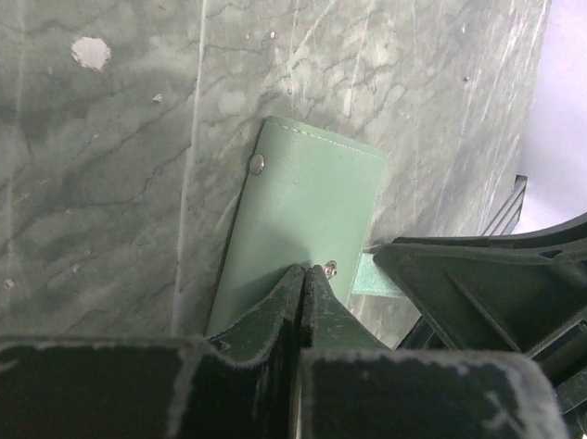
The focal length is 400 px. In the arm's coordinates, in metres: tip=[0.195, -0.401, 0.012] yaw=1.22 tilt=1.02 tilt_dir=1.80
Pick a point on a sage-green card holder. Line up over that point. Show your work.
Sage-green card holder: pixel (314, 170)
Where the gripper would land: (279, 262)
Error right in the picture ≈ 0.004 m
Error up in the picture ≈ 0.038 m
Picture right, in the arm's axes = (cos(yaw), sin(yaw)) = (cos(1.22), sin(1.22)) = (0.344, 0.939)
Picture up, in the arm's axes = (-sin(yaw), cos(yaw)) = (-0.939, 0.344)
Move = error right * picture right + error up * picture up = 0.004 * (0.344, 0.939) + 0.038 * (-0.939, 0.344) = (-0.034, 0.017) m
Target = tip + move = (0.195, -0.401) + (-0.034, 0.017) = (0.161, -0.384) m
Distance to move = sqrt((-0.034)^2 + 0.017^2) = 0.038 m
Lined up before the move (within 0.02 m)? 0.038 >= 0.02, so no
